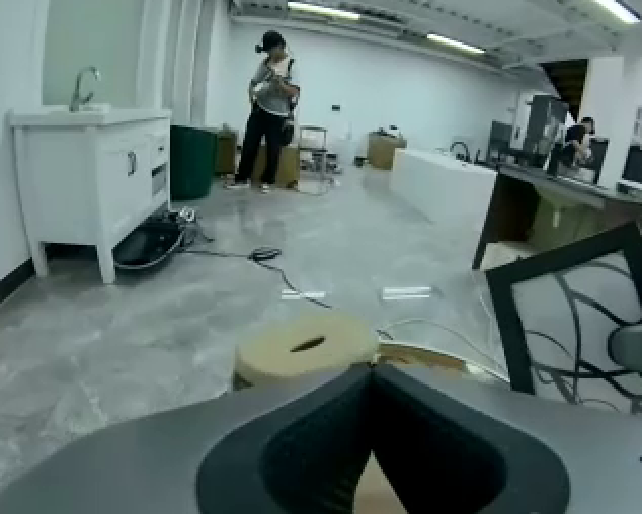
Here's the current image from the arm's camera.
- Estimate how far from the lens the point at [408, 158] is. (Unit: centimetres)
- 362 centimetres
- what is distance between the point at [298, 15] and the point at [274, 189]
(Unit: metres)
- 3.69 metres
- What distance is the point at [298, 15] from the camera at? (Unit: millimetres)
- 4548 millimetres
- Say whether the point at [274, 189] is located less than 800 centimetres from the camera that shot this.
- yes
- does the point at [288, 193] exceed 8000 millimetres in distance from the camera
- no
